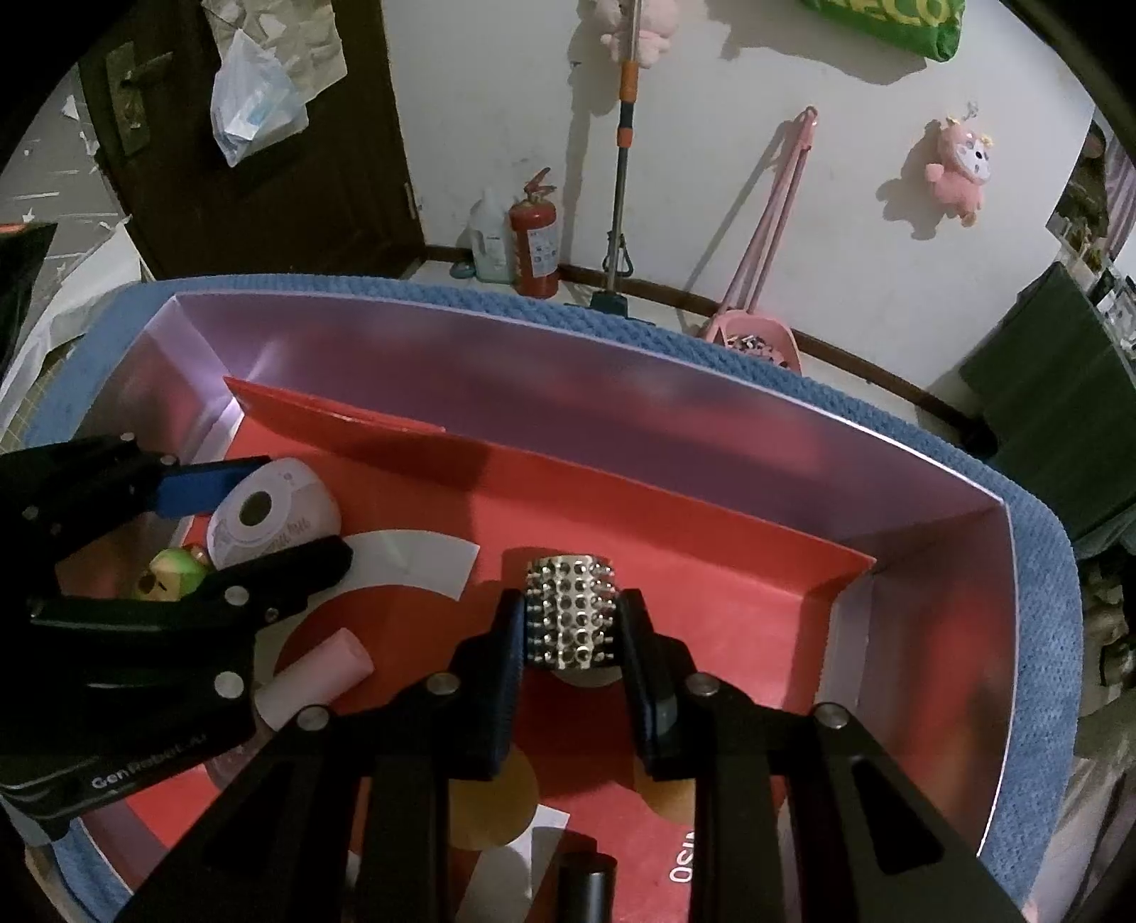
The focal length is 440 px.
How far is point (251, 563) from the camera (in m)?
0.096
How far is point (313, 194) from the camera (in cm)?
74.4
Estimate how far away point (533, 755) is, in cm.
11.2
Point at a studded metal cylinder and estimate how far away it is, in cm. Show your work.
Location: (569, 594)
Opposite edges: (571, 554), (571, 669)
Apparent span = 669 − 554 = 115 px
True span ≈ 3.1 cm
Distance = focal length × true span / apparent span = 440 × 3.1 / 115 = 11.9 cm
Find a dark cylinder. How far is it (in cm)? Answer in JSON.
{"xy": [577, 867], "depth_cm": 8.3}
